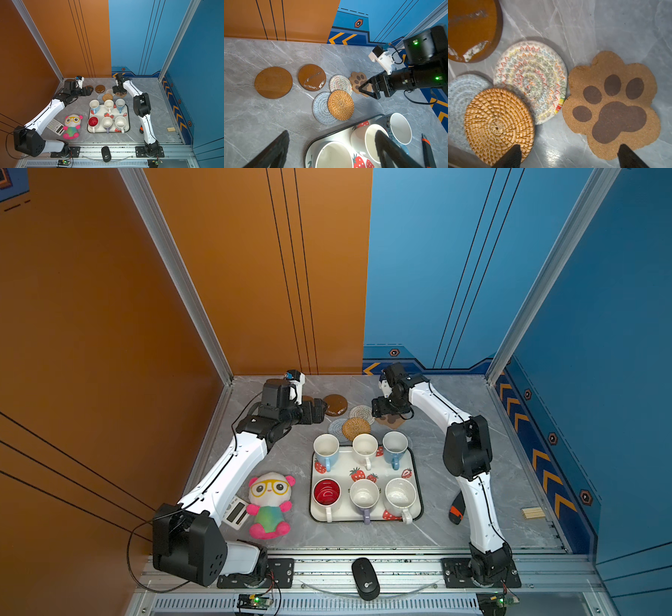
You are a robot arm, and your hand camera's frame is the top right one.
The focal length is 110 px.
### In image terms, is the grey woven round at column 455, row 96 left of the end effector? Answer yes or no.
Yes.

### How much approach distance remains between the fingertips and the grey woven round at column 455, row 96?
It's 8.8 cm.

